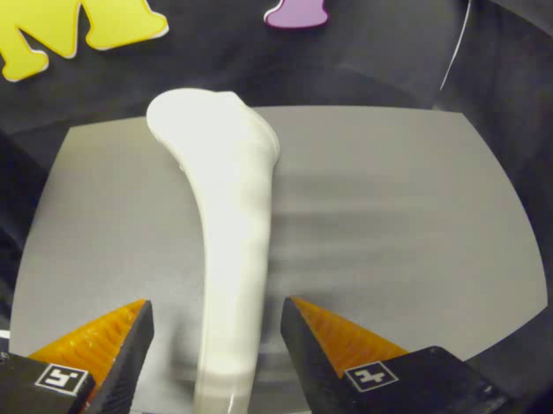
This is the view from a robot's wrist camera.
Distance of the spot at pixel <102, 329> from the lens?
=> Maybe 98 mm.
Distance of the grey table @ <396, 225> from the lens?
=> Maybe 249 mm.
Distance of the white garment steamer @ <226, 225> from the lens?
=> Maybe 173 mm.
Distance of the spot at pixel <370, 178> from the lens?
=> Maybe 280 mm.
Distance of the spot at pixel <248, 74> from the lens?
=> Maybe 576 mm.
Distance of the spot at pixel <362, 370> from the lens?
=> Maybe 77 mm.
